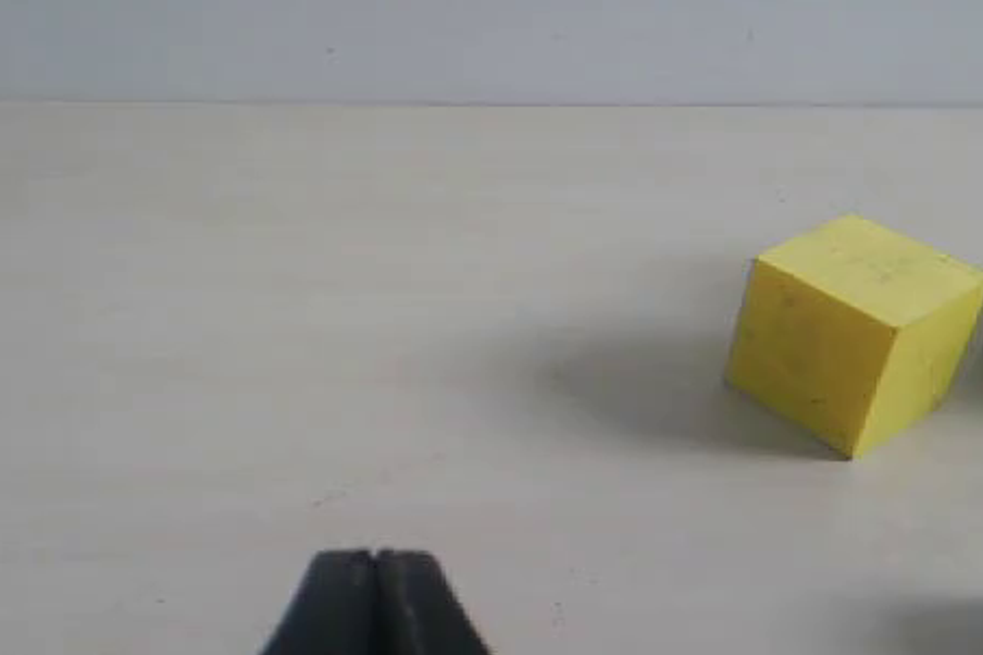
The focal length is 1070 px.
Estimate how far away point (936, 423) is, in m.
0.417
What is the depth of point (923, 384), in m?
0.402
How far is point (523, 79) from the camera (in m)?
0.658
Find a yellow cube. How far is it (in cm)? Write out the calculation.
Location: (857, 318)
Endpoints: (748, 288), (950, 379)
Size in the image = sqrt((950 - 748)^2 + (379 - 288)^2) = 222 px
Physical size ≈ 8.5 cm
Distance from the camera = focal length * physical size / size in the image = 1070 * 8.5 / 222 = 41.0 cm
